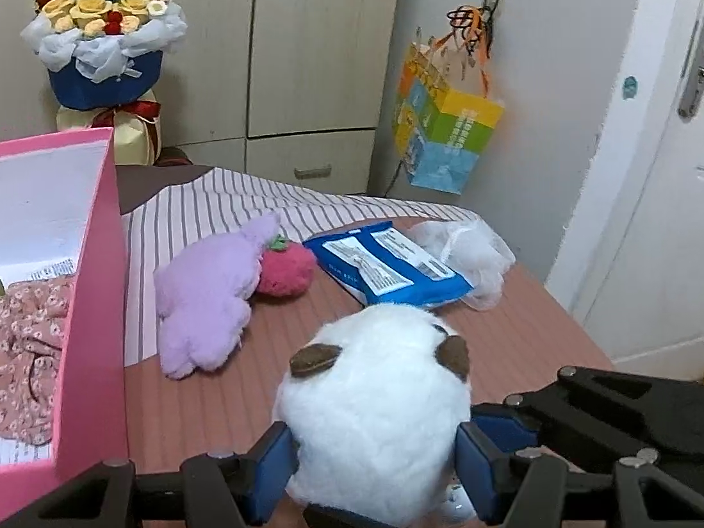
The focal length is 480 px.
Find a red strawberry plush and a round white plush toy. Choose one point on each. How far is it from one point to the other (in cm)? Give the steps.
Red strawberry plush: at (288, 271), depth ≈ 32.2 cm
Round white plush toy: at (378, 403), depth ≈ 14.5 cm
Difference across the image ≈ 8.3 cm
Depth difference = 32.2 − 14.5 = 17.7 cm
Straight-line distance = √(difference across the image² + depth difference²) = √(8.3² + 17.7²) = 19.5 cm
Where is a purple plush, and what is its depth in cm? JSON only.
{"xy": [212, 297], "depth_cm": 27.9}
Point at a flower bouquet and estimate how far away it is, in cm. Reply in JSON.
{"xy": [106, 47], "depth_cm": 52.8}
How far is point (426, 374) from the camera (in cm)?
15.1
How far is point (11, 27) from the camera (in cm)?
58.6
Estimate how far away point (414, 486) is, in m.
0.143
